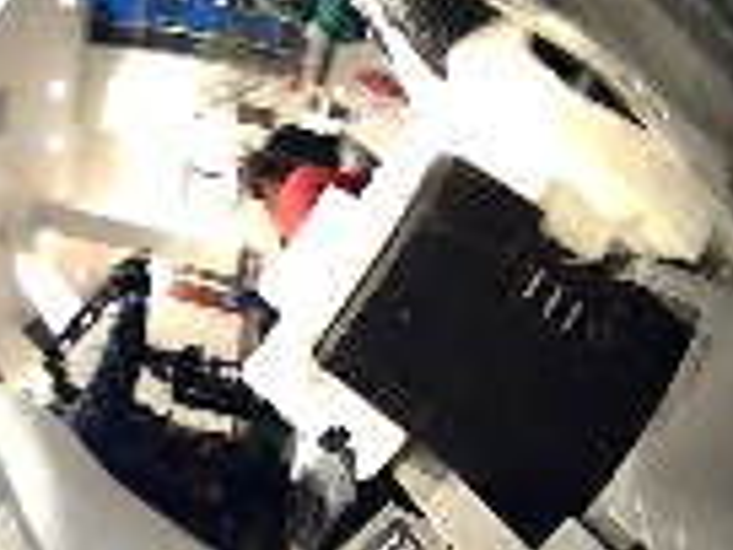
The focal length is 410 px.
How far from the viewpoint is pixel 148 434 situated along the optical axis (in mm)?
798

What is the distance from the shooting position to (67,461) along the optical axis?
0.597 ft

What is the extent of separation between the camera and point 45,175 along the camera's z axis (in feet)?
14.544

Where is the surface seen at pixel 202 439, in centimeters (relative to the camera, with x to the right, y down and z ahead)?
(-35.7, 39.0, 85.5)

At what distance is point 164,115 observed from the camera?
18.049 ft

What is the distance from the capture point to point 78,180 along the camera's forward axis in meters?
5.111

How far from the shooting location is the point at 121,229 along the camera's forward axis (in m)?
5.217

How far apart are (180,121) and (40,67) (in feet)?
7.398

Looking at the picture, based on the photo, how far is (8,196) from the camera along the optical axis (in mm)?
3665

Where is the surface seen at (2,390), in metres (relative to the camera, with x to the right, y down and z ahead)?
(-0.223, 0.078, 0.181)

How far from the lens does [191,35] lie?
5477 millimetres

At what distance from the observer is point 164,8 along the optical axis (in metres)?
5.241

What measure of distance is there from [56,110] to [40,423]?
21.152 feet

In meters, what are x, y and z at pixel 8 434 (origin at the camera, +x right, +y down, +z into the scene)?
(-0.201, 0.099, 0.165)

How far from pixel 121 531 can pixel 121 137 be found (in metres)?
6.619

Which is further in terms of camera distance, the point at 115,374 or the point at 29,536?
the point at 115,374

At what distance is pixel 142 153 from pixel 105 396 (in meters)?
5.796

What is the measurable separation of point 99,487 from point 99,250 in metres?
6.171

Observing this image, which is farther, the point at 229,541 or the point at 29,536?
the point at 229,541

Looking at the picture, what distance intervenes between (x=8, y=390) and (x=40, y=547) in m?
0.105
